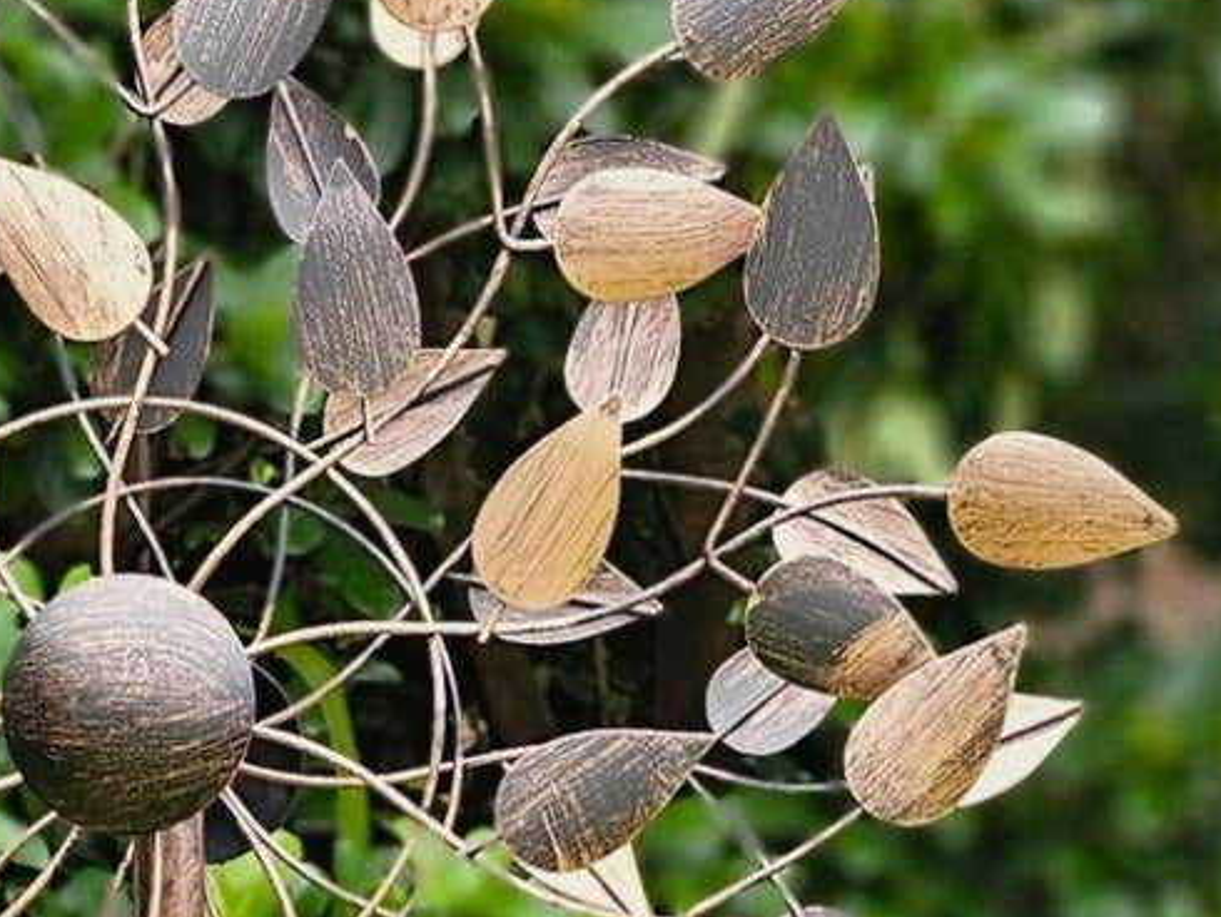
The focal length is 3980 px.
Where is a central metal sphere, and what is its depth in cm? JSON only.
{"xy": [128, 703], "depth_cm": 113.4}
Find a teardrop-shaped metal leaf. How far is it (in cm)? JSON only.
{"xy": [816, 247], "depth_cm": 120.2}
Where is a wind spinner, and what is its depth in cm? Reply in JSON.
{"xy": [155, 726], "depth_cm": 113.5}
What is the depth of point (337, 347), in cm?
119.3
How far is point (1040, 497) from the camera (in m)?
1.190
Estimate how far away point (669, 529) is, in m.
1.366
